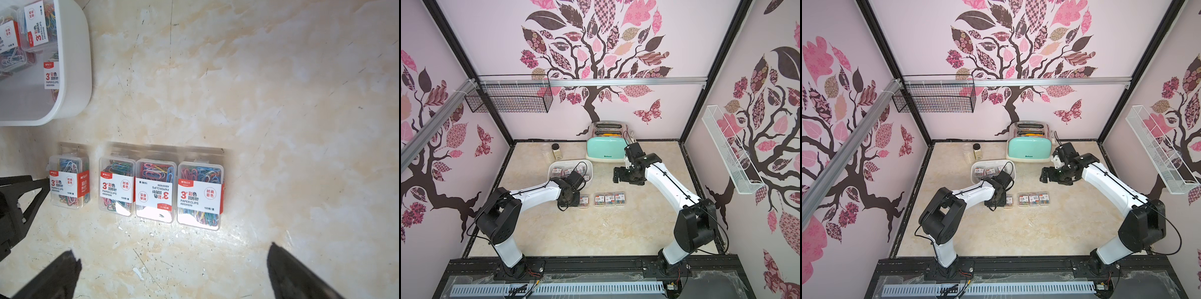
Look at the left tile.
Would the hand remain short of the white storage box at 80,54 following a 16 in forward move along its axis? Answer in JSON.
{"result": false}
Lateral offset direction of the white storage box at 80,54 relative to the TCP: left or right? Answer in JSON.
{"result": "left"}
